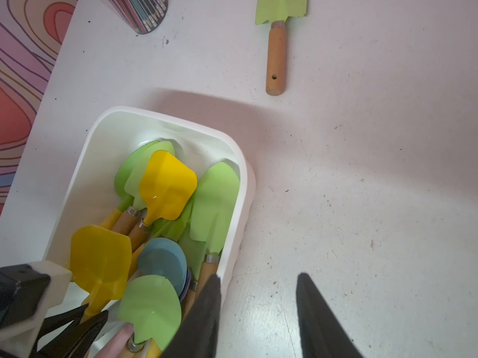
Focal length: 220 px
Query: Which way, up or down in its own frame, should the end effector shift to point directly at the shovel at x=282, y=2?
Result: Up.
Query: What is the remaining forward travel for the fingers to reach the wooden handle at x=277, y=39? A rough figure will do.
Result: 25cm.
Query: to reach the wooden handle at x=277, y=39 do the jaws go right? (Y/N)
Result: Y.
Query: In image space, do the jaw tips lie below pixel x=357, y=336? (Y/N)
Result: N.
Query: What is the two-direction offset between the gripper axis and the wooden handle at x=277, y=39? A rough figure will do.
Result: 2cm to the right, then 9cm up.
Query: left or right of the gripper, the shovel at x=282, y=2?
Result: Right.
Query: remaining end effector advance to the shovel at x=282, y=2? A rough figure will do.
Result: 29cm.
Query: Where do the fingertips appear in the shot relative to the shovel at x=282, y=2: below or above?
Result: Below.
